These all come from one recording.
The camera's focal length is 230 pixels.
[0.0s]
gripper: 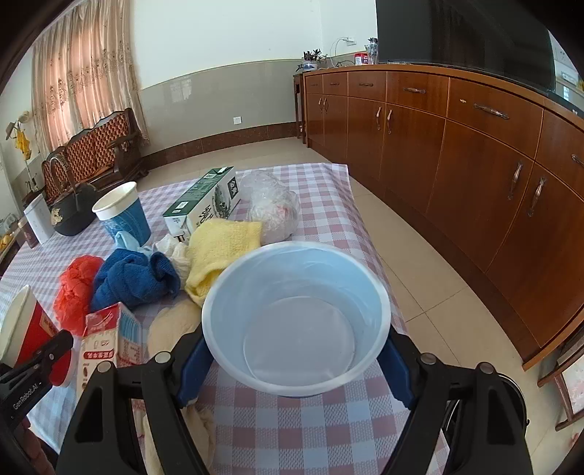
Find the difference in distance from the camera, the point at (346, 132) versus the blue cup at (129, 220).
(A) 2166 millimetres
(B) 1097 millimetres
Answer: B
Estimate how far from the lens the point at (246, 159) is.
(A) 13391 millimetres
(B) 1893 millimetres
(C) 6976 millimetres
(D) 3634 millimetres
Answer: B
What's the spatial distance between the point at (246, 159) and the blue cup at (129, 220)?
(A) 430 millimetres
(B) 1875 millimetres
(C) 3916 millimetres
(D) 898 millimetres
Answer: B
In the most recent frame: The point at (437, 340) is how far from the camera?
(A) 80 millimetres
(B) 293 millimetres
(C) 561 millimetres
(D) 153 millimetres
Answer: C
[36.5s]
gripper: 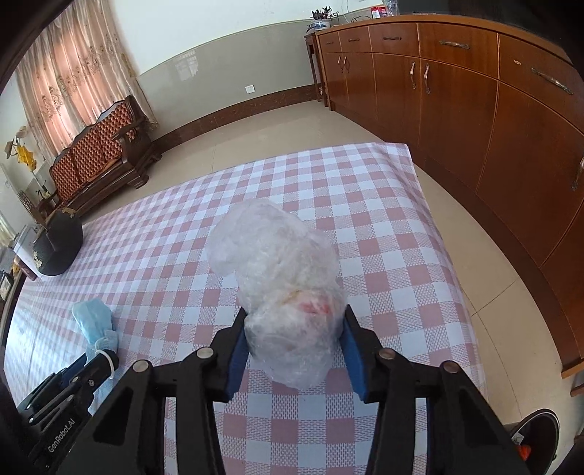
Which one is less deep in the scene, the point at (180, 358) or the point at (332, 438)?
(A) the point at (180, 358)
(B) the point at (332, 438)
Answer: B
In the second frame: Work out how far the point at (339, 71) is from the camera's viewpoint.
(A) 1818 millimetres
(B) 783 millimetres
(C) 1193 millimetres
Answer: C
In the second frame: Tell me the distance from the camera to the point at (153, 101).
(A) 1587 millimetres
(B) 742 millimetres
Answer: A
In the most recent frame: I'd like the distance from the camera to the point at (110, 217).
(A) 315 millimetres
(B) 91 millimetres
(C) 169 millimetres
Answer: A
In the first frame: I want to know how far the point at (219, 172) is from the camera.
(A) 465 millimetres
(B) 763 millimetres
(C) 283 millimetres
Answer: C
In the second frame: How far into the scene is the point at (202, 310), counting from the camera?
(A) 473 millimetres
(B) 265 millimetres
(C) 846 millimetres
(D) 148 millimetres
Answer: D
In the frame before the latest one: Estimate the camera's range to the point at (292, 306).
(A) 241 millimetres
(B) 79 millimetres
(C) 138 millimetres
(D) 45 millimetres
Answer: C
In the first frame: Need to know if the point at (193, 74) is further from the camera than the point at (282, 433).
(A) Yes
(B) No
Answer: A
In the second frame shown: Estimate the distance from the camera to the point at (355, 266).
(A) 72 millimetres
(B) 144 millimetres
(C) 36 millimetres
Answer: B
